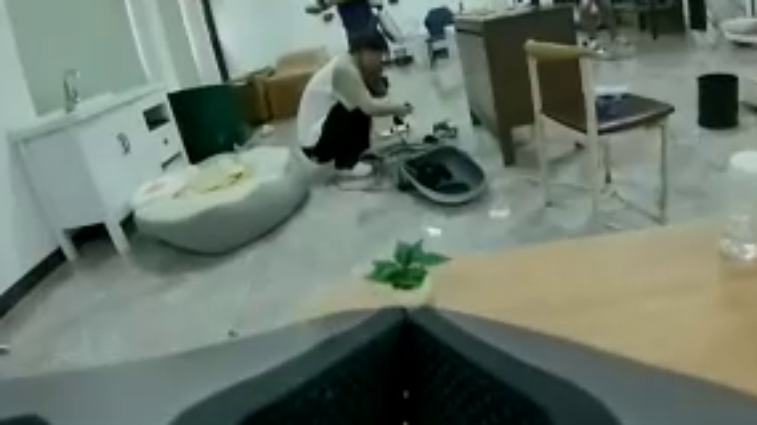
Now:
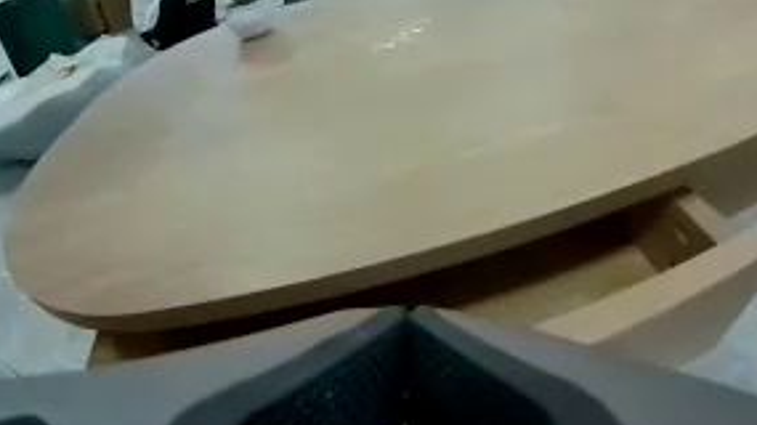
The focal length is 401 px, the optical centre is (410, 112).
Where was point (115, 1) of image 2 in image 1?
[282, 95]
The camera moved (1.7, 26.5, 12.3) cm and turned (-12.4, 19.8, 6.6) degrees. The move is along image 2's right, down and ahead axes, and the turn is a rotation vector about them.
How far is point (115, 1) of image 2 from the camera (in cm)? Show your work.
Same point in image 1: (282, 95)
Lens distortion: too large to triangulate
Estimated depth ≈ 343.4 cm
